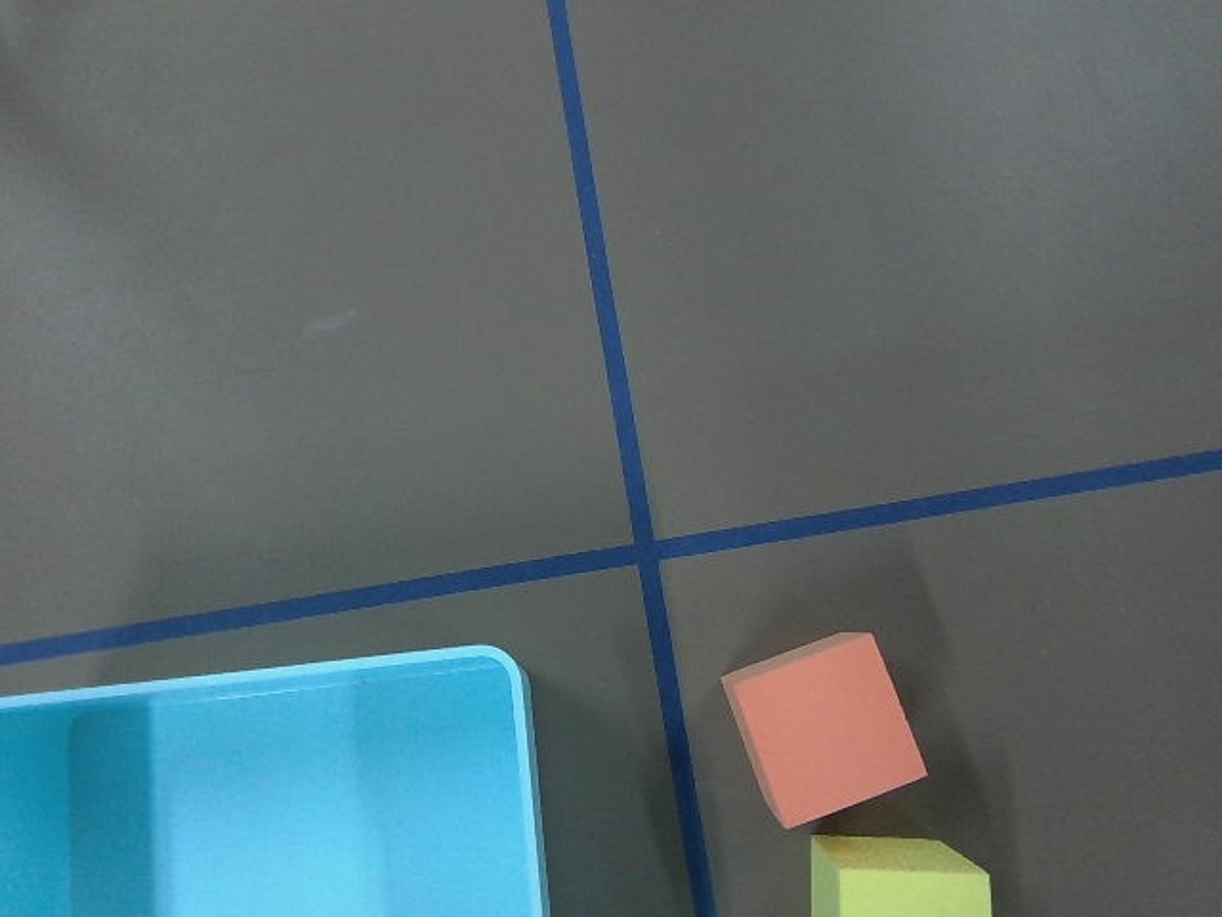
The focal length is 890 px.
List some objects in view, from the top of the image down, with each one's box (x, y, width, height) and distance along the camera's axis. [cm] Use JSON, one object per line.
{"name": "red cube", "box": [722, 632, 204, 195], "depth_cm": 37.4}
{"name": "blue plastic bin", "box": [0, 648, 548, 269], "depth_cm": 42.7}
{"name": "yellow cube", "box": [811, 835, 180, 82], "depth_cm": 36.5}

